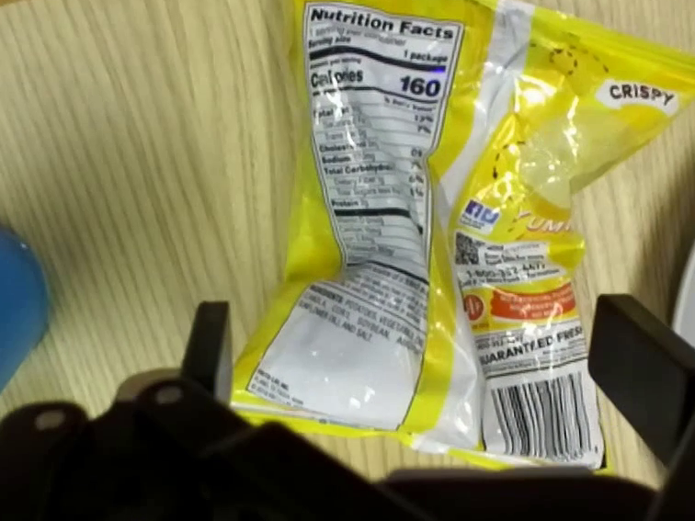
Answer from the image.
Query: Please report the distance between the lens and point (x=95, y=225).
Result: About 23.7 centimeters from the camera.
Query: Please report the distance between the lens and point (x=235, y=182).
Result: About 23.7 centimeters from the camera.
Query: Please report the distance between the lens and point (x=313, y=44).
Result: About 19.9 centimeters from the camera.
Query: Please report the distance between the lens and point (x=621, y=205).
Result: About 24.9 centimeters from the camera.
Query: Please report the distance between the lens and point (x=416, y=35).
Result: About 19.5 centimeters from the camera.
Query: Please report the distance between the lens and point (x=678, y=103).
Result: About 20.1 centimeters from the camera.
